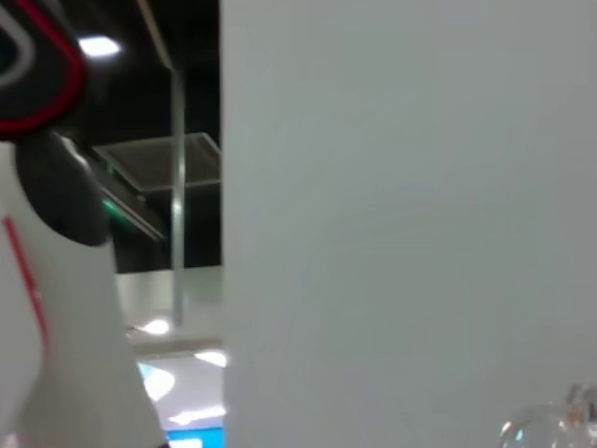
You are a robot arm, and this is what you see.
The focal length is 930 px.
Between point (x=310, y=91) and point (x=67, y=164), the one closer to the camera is point (x=67, y=164).
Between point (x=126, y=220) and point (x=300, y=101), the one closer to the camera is point (x=300, y=101).
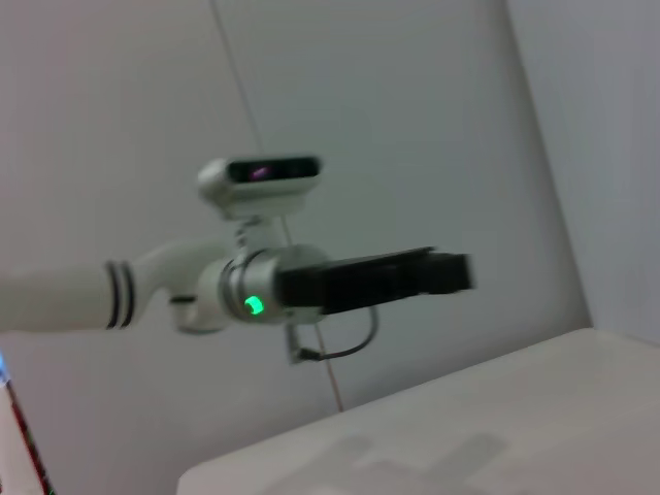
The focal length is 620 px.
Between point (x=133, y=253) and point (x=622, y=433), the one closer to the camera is point (x=622, y=433).
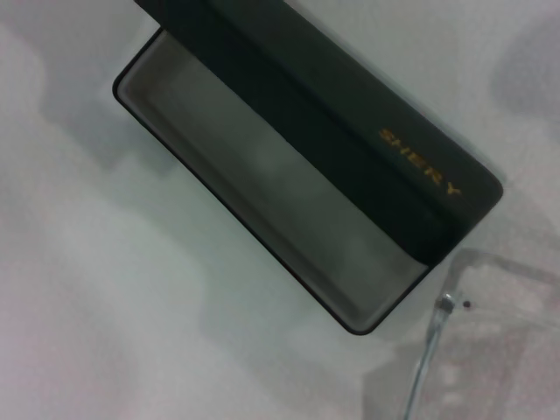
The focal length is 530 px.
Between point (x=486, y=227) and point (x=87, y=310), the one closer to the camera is point (x=486, y=227).
